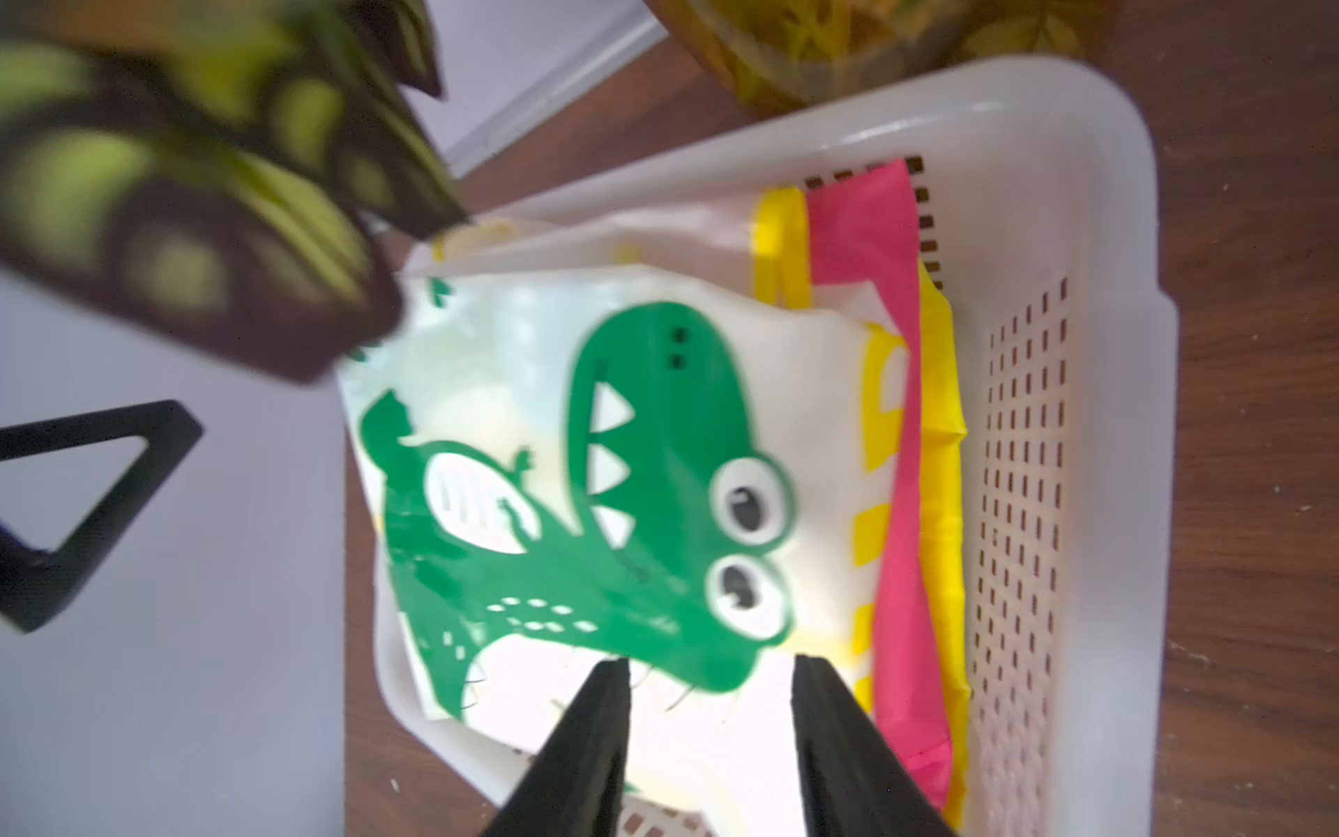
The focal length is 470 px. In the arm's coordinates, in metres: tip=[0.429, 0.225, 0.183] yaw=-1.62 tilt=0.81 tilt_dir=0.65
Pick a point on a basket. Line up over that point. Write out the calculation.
Basket: at (1020, 141)
Where the gripper would land: (790, 634)
Error right in the picture: about 0.060 m
Error up in the picture: about 0.120 m
Picture right, in the arm's axes = (cos(yaw), sin(yaw)) = (cos(-1.62), sin(-1.62)) = (-0.049, -0.999)
Picture up, in the arm's axes = (-sin(yaw), cos(yaw)) = (0.999, -0.049)
Move = error right * picture right + error up * picture up = 0.060 * (-0.049, -0.999) + 0.120 * (0.999, -0.049) = (0.117, -0.066) m
Target = tip + move = (0.429, 0.225) + (0.117, -0.066) = (0.546, 0.159) m
Length of the move = sqrt(0.117^2 + (-0.066)^2) = 0.134 m
Lined up to begin with (within 0.02 m)? 0.134 >= 0.02, so no
